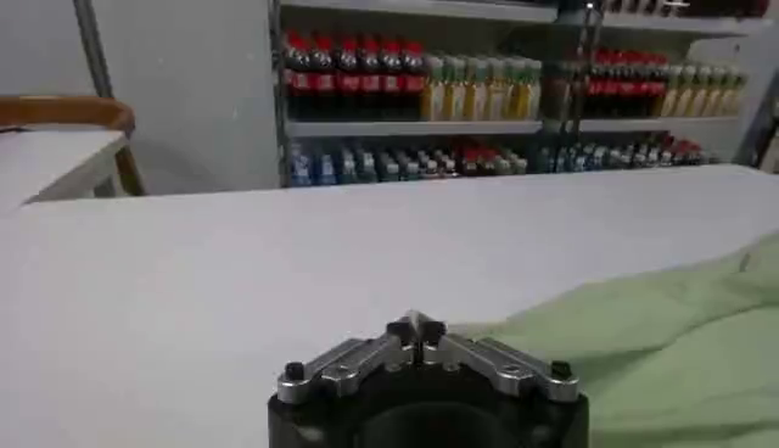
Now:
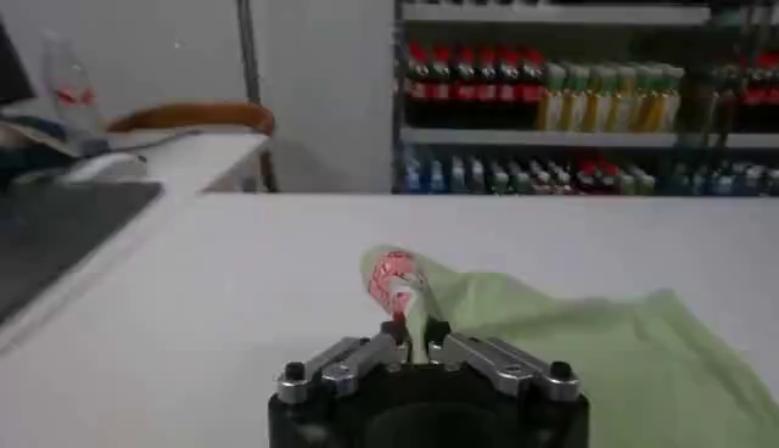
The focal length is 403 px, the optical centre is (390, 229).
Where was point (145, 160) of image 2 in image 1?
out of view
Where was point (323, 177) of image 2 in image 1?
[200, 180]
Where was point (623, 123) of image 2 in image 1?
[497, 112]
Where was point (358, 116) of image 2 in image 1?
[235, 111]
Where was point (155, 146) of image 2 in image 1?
out of view
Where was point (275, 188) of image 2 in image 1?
[141, 191]
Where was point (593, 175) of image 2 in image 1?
[475, 162]
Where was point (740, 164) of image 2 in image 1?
[590, 146]
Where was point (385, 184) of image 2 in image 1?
[272, 181]
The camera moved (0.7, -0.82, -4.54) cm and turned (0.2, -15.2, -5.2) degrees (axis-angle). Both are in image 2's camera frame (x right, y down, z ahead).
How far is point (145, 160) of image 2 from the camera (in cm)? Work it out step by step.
In image 1: out of view, so can't triangulate
Depth by eye ≈ 78.2 cm
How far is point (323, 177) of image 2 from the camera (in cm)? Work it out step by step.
In image 1: (200, 180)
Lens distortion: small
With the camera's turn undone = (200, 180) rotated by (-0.2, 15.2, 5.2) degrees = (323, 174)
Parallax in y = 174 − 177 = -3 px, too small to triangulate
Depth by eye ≈ 198.6 cm
